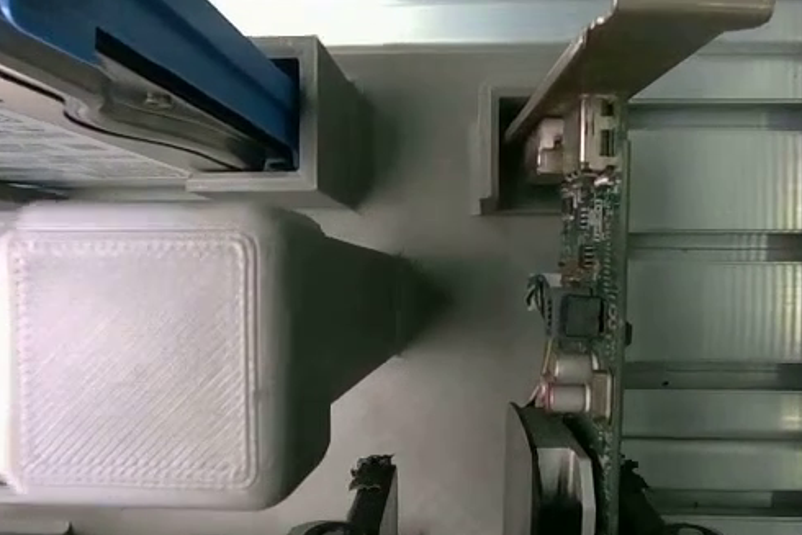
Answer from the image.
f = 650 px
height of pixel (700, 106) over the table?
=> Its height is 0 mm.
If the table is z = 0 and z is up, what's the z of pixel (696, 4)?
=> Its height is 123 mm.
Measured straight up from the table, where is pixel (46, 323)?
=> It's 143 mm up.
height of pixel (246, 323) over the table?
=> It's 143 mm up.
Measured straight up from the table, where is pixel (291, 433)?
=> Its height is 139 mm.
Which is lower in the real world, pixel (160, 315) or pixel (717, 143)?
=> Pixel (717, 143) is lower.
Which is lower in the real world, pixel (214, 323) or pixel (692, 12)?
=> It's pixel (692, 12).
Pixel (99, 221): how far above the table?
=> Its height is 142 mm.
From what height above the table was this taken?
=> It's 198 mm up.
